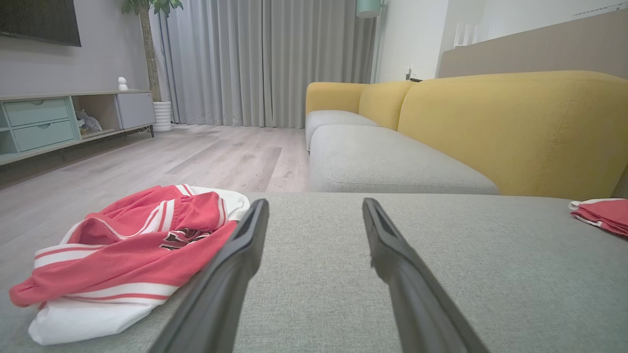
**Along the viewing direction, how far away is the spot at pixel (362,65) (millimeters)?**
about 3431 millimeters

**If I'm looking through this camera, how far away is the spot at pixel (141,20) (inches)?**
about 98.4 inches

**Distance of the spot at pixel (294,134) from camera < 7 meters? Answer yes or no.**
yes

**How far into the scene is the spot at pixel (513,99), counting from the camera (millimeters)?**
about 751 millimeters

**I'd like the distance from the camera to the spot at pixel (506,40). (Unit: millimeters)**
about 1149 millimeters

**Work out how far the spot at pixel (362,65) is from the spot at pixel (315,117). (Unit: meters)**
about 1.841 meters

